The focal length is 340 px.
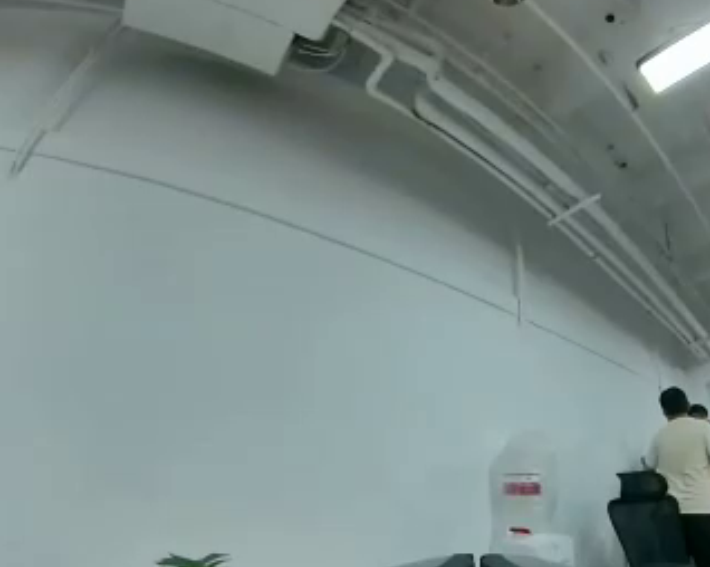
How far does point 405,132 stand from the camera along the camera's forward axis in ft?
7.370

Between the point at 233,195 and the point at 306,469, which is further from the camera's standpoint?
the point at 233,195

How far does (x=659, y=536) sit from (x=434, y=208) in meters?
2.180

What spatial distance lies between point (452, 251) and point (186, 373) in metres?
1.426

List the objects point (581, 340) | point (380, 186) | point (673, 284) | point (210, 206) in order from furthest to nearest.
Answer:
point (673, 284) > point (581, 340) > point (380, 186) > point (210, 206)

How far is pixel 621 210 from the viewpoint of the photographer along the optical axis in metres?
2.450

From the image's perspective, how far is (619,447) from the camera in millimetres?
1792

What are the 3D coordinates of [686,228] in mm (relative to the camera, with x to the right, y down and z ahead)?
(3357, -886, 2594)

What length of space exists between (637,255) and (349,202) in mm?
2026

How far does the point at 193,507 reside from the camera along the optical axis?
0.896m

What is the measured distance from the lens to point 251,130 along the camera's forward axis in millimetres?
1715

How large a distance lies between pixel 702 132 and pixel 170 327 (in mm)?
3674

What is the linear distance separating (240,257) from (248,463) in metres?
0.747

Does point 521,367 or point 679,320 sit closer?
point 521,367

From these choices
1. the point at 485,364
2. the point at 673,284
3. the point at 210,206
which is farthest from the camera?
the point at 673,284

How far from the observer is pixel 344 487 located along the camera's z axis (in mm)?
1073

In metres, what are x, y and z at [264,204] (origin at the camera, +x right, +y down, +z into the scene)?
(-0.382, -0.337, 1.539)

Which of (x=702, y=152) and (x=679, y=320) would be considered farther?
(x=679, y=320)

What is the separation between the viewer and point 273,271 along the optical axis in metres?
1.405

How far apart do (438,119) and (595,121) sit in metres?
1.608

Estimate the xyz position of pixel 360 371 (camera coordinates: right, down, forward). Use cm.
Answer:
(1.3, 34.2, 132.9)

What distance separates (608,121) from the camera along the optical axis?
7.247 feet

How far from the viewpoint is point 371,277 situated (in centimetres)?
157.6
